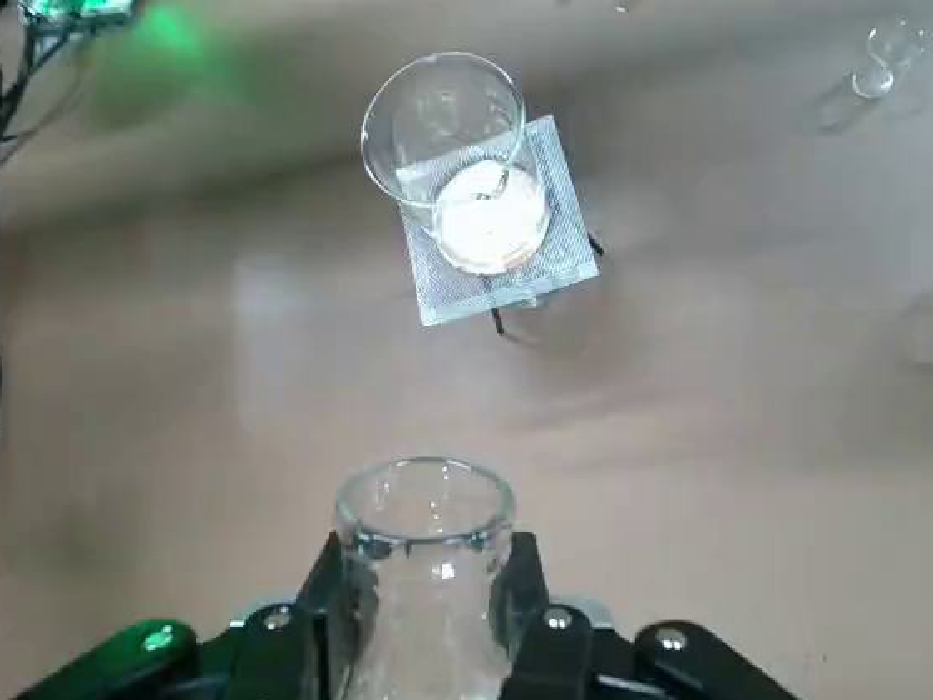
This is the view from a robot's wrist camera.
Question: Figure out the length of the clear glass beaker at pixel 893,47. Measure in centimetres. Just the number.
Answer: 7.4

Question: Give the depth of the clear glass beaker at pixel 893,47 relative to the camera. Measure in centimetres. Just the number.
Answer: 53.1

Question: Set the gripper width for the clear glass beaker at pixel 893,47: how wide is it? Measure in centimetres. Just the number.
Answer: 4.0

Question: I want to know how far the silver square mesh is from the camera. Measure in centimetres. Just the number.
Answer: 45.2

